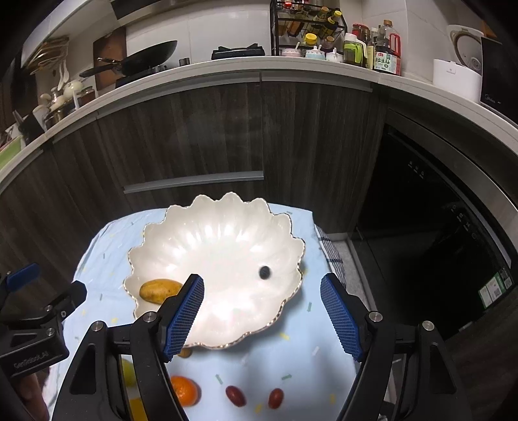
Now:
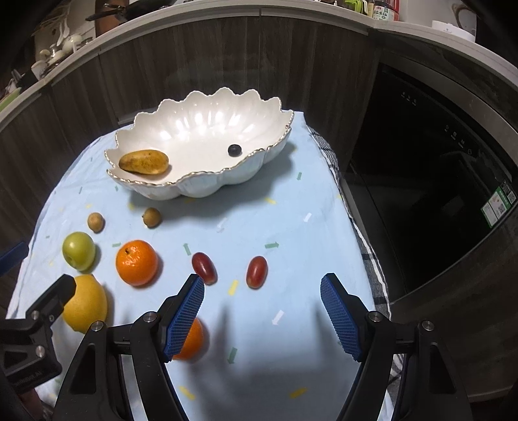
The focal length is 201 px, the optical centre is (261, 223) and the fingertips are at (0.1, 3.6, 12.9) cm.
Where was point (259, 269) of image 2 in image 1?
[278, 396]
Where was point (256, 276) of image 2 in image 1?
[277, 399]
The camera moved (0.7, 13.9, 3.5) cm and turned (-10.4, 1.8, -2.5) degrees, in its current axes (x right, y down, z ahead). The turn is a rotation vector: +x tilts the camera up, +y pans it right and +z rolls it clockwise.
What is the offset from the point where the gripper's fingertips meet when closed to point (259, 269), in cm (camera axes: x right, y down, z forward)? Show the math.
Match in image 1: (278, 396)
Lens distortion: too large to triangulate
Depth ≈ 17.6 cm
Right of the camera = (x - centre x) × depth / focal length = (259 - 261) × 17.6 / 201 = -0.2 cm
Down from the camera = (y - centre y) × depth / focal length = (269 - 223) × 17.6 / 201 = 4.0 cm
Offset = (right, down, depth) - fingertips = (-0.2, 4.0, 17.6) - (0.1, 3.6, 12.9) = (-0.3, 0.4, 4.7) cm
If I closed now, would that point be between the fingertips? no
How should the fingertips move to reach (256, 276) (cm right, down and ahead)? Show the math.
Match in image 1: (277, 399)
Lens distortion: too large to triangulate
Depth ≈ 17.3 cm
Right of the camera = (x - centre x) × depth / focal length = (256 - 261) × 17.3 / 201 = -0.4 cm
Down from the camera = (y - centre y) × depth / focal length = (276 - 223) × 17.3 / 201 = 4.6 cm
Offset = (right, down, depth) - fingertips = (-0.4, 4.6, 17.3) - (0.1, 3.6, 12.9) = (-0.5, 1.0, 4.4) cm
If I closed now, would that point be between the fingertips? no
